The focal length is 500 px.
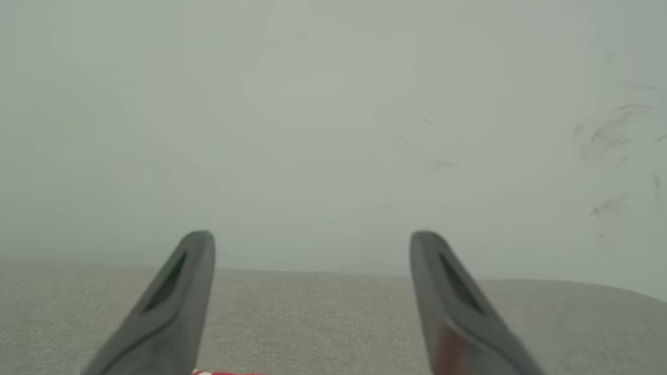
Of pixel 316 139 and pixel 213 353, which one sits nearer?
pixel 213 353

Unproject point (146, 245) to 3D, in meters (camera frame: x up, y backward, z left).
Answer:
(-0.075, -0.631, 0.246)

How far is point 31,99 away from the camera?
1.880 feet

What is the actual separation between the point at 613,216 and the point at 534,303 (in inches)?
10.51

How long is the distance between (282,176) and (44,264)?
278 millimetres

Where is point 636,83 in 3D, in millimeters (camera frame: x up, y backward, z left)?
(118, -577, -342)

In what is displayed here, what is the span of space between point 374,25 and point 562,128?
0.250 meters

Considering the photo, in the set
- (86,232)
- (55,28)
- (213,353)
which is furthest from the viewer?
(86,232)

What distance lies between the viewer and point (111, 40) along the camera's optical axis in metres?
0.556

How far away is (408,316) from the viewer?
39.9cm

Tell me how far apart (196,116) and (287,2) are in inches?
6.53

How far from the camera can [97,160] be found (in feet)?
1.959

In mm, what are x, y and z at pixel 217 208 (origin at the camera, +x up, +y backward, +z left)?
(-27, -618, 148)

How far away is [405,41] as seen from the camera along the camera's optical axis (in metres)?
0.561

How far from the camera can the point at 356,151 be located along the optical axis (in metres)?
0.598

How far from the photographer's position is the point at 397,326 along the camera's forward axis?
383 mm

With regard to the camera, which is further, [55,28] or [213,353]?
[55,28]

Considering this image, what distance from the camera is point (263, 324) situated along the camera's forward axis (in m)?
0.373

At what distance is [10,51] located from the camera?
0.557m

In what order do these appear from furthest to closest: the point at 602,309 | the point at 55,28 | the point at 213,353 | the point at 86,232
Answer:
the point at 86,232
the point at 55,28
the point at 602,309
the point at 213,353

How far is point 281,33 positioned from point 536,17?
0.278m

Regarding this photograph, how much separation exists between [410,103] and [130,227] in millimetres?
384
